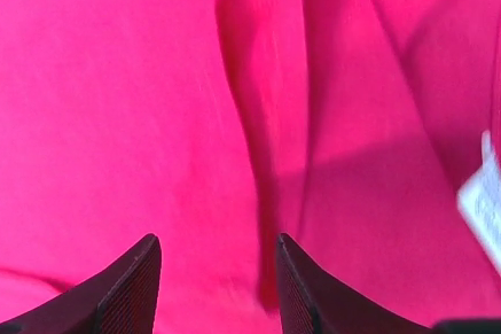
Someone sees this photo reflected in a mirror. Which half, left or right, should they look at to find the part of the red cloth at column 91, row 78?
Right.
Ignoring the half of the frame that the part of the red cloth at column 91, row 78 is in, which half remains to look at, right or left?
Right.
